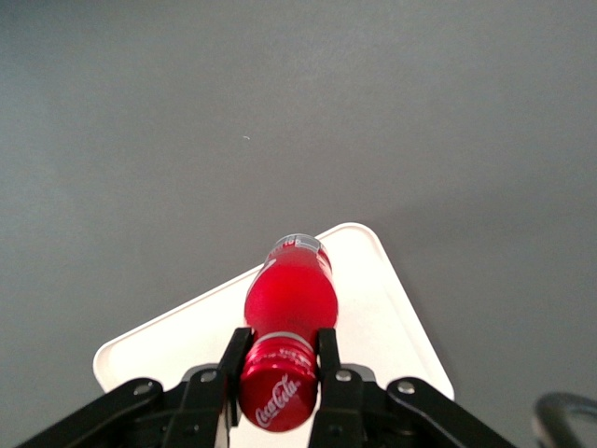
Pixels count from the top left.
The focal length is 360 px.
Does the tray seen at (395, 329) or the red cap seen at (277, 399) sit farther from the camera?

the tray

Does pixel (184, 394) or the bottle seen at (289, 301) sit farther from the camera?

the bottle seen at (289, 301)

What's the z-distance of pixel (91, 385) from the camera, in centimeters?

approximately 44.4 cm

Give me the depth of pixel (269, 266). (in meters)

approximately 0.192 m

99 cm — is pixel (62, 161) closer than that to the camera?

yes

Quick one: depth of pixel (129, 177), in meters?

approximately 0.411 m

